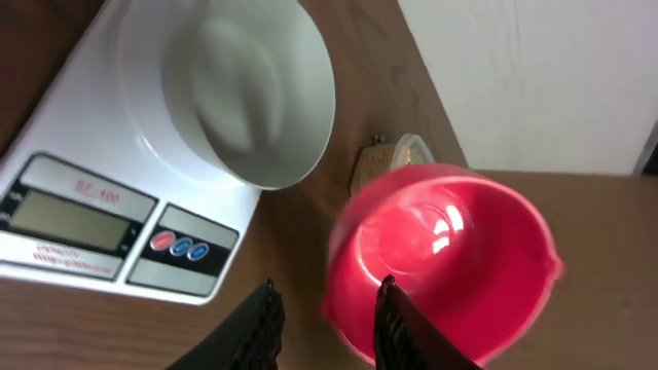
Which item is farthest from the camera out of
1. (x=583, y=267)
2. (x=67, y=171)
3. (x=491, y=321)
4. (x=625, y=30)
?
(x=583, y=267)

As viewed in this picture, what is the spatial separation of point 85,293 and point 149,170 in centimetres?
8.5

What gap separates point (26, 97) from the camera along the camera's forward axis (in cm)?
17.1

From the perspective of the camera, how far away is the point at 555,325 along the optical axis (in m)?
0.71

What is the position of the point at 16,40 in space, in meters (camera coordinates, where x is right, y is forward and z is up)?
(-0.158, 0.167, 0.073)

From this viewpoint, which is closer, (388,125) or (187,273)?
(187,273)

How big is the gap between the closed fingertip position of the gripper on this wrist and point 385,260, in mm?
34

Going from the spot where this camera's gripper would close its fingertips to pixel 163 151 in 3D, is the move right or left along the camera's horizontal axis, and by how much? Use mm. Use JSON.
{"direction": "left", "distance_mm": 99}

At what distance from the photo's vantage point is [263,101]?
0.821 ft

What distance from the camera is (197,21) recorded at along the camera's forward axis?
197 mm

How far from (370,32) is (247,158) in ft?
0.99

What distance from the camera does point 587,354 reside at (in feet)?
2.21

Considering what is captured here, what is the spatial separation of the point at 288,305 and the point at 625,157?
0.78 metres

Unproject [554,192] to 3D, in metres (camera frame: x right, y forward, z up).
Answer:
(0.557, 0.830, -0.019)

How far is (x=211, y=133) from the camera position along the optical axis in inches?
8.53

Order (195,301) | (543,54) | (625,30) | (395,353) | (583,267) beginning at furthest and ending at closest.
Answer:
(583,267) > (543,54) > (625,30) > (195,301) > (395,353)

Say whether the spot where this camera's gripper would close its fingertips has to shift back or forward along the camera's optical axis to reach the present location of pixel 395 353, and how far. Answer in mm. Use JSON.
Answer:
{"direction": "back", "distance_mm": 17}

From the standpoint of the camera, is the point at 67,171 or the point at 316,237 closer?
the point at 67,171

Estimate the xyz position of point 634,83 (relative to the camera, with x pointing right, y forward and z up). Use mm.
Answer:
(477, 521, 160)

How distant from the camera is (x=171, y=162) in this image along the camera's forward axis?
0.682ft

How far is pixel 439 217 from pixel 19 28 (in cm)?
22.1

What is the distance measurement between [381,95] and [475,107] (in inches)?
12.00

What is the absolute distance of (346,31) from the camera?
403 mm

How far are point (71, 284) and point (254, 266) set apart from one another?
15.1 cm

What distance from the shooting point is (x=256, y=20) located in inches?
8.23

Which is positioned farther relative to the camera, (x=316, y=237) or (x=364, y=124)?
(x=364, y=124)

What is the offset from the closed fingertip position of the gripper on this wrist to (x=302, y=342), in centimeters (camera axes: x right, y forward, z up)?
(-3.3, 29.4, -15.1)
